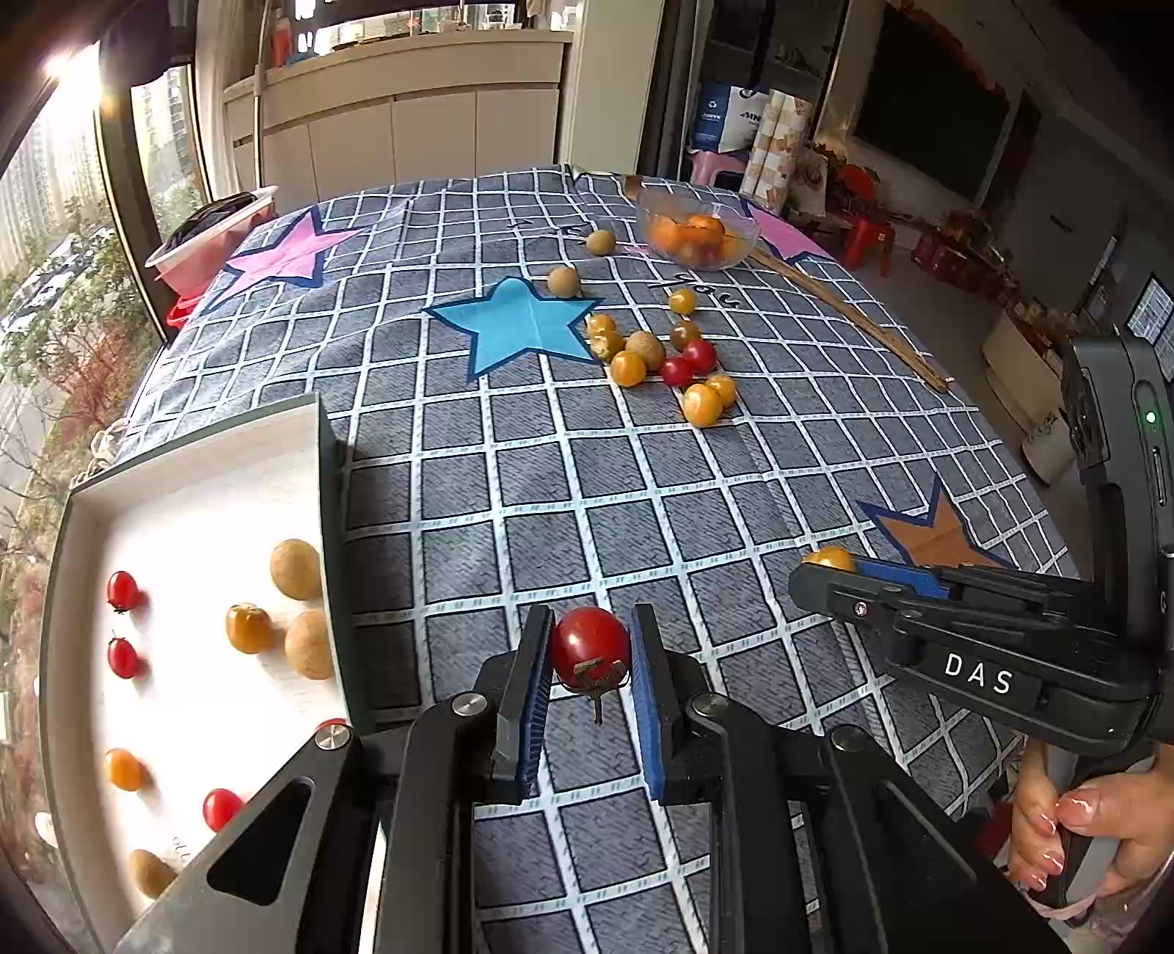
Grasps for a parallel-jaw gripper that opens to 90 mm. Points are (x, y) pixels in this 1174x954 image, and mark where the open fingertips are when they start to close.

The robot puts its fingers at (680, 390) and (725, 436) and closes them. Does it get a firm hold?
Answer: Yes

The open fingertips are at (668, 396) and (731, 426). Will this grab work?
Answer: Yes

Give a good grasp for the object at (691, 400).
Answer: [[651, 391], [745, 437]]

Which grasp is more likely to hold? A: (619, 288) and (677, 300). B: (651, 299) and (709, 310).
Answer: B

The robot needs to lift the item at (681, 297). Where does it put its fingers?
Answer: [[659, 294], [704, 321]]

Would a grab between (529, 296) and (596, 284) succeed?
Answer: Yes

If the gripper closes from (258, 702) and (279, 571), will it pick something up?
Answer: No

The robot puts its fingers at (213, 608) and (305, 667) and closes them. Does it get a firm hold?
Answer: No

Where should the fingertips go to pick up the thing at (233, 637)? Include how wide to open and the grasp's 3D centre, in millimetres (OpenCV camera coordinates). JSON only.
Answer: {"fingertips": [[253, 674], [258, 594]], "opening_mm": 37, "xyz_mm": [-146, 57, 150]}

